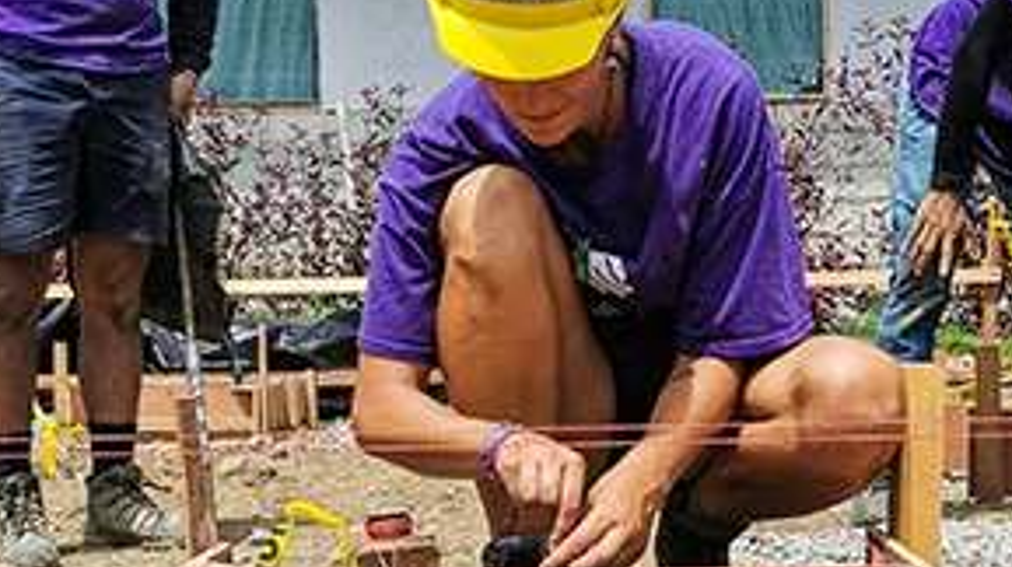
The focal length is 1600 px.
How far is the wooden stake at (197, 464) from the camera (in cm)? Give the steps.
Edge pixels: (188, 392), (199, 555)
True span ≈ 34.4 cm
Span in pixels = √((199 - 188)² + (555 - 392)²) = 163 px
Distance = focal length × true span / span in pixels = 1600 × 34.4 / 163 = 337.7 cm
